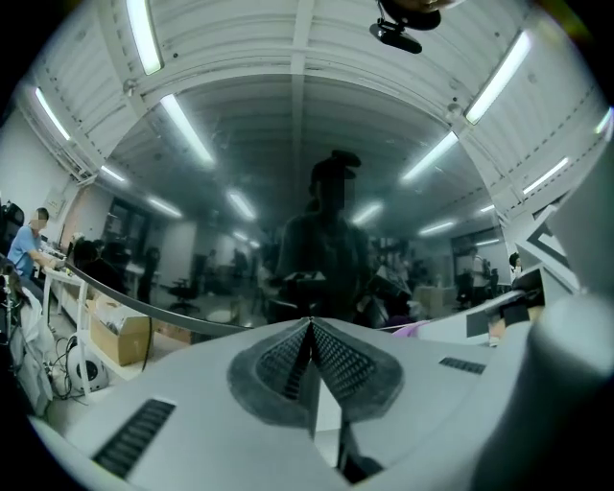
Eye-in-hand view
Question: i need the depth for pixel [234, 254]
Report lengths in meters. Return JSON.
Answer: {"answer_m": 2.81}

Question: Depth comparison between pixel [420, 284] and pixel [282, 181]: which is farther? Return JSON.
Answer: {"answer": "pixel [420, 284]"}

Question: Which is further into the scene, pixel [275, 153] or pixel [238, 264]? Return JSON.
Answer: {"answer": "pixel [238, 264]"}

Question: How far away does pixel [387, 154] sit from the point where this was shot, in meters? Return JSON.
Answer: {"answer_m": 1.58}

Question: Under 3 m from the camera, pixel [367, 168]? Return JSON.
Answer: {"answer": true}

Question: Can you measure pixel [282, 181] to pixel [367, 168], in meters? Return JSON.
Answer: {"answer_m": 1.34}

